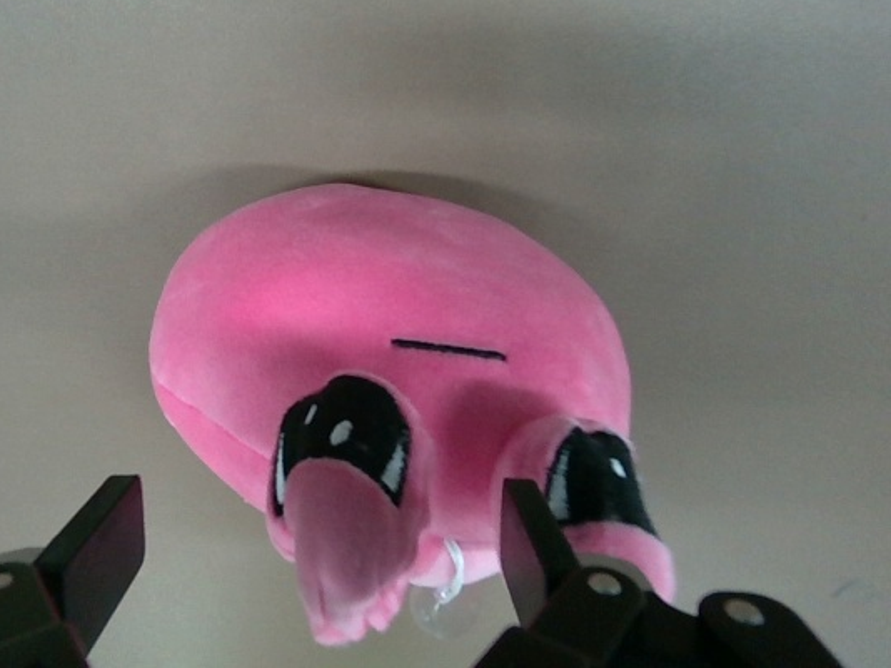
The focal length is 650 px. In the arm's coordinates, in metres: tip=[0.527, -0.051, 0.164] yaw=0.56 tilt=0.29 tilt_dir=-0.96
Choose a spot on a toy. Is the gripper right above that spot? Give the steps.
Toy: pixel (374, 354)
Where the gripper would land: (321, 519)
Gap right in the picture ≈ 0.015 m
Gap up in the picture ≈ 0.025 m
Picture right, in the arm's axes = (cos(yaw), sin(yaw)) = (cos(0.56), sin(0.56)) = (0.847, 0.531)
Picture up, in the arm's axes = (-sin(yaw), cos(yaw)) = (-0.531, 0.847)
Move = gap right × picture right + gap up × picture up = 0.015 × (0.847, 0.531) + 0.025 × (-0.531, 0.847) = (-0.001, 0.029) m
Goal = tip + move = (0.527, -0.051) + (-0.001, 0.029) = (0.526, -0.022) m
Distance to move = √((-0.001)² + 0.029²) = 0.029 m
Lined up (within 0.02 m)? 0.029 ≥ 0.02, so no
